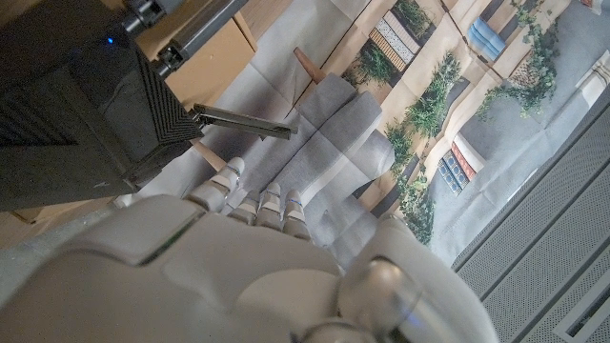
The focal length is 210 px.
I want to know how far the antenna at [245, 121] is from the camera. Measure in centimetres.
Depth: 30.1 cm.

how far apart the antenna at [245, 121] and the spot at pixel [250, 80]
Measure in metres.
Around 0.280 m.

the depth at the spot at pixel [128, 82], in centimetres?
That's 12.2 cm.

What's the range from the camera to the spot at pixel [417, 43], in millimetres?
Its depth is about 563 mm.

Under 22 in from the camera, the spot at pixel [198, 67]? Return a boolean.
true

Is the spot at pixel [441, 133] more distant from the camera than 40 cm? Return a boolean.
true

